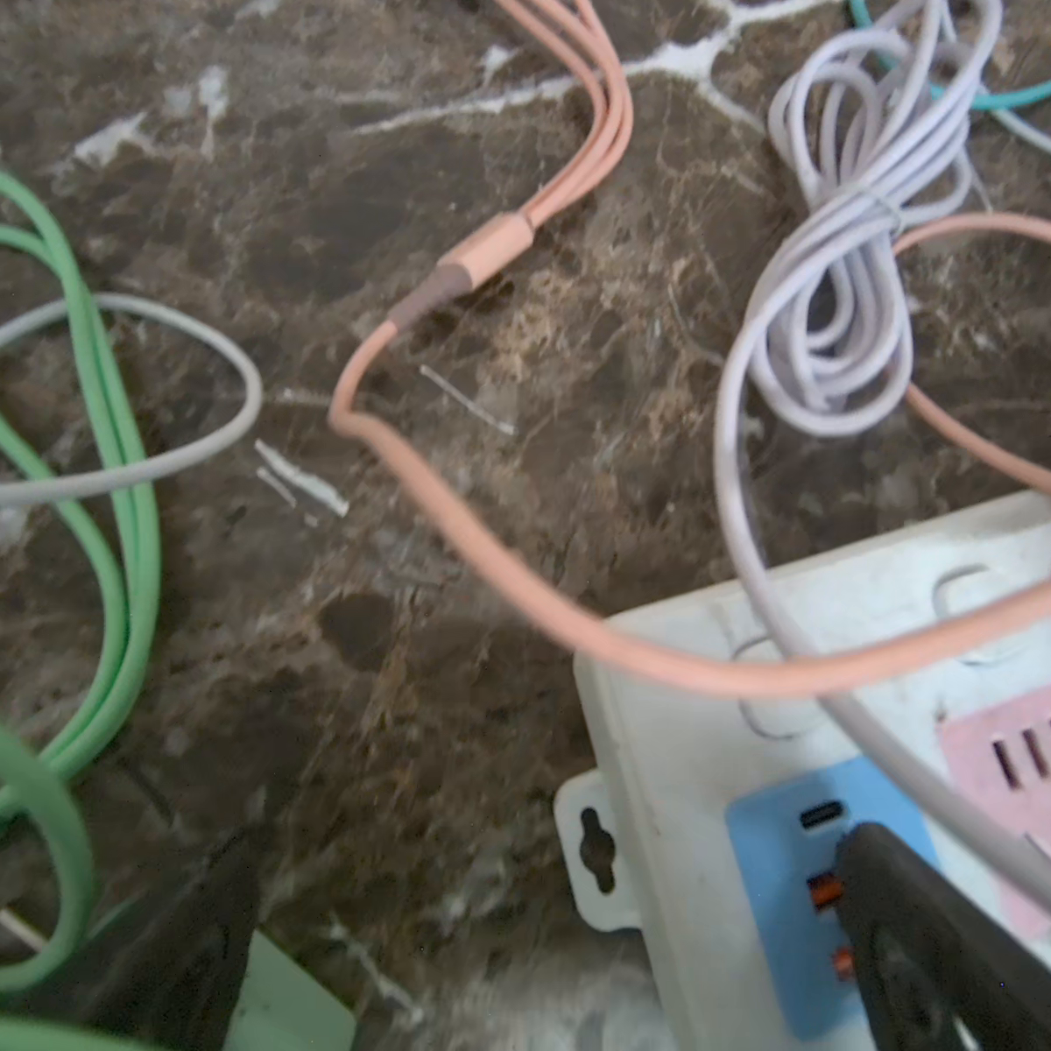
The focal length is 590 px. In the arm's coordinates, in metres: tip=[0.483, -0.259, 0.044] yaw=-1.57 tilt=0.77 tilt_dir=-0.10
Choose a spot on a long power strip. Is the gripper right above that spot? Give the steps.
Long power strip: pixel (720, 800)
Where the gripper would land: (527, 832)
Gap right in the picture: about 0.029 m
Gap up in the picture: about 0.009 m
Picture right, in the arm's axes = (cos(yaw), sin(yaw)) = (cos(-1.57), sin(-1.57)) = (0.001, -1.000)
Picture up, in the arm's axes = (-sin(yaw), cos(yaw)) = (1.000, 0.001)
Move = gap right * picture right + gap up * picture up = 0.029 * (0.001, -1.000) + 0.009 * (1.000, 0.001) = (0.009, -0.029) m
Goal = tip + move = (0.483, -0.259) + (0.009, -0.029) = (0.492, -0.288) m
Length of the move = sqrt(0.009^2 + (-0.029)^2) = 0.030 m
Lined up (within 0.02 m)? 0.030 >= 0.02, so no
